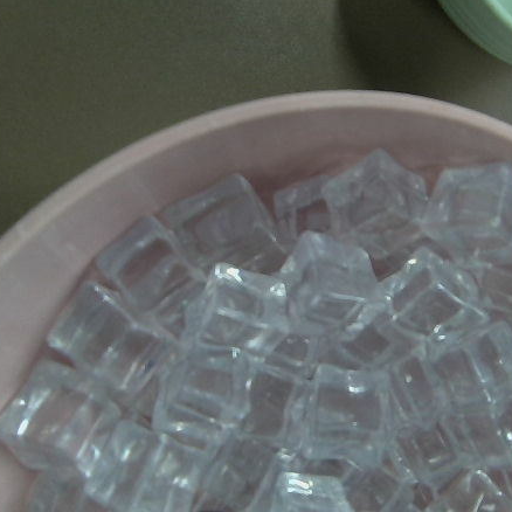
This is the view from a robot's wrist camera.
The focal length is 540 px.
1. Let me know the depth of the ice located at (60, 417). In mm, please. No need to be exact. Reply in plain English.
The camera is separated from the ice located at (60, 417) by 144 millimetres.
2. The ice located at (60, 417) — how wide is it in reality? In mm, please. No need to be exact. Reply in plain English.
A grasp on the ice located at (60, 417) requires a jaw opening of about 26 millimetres.
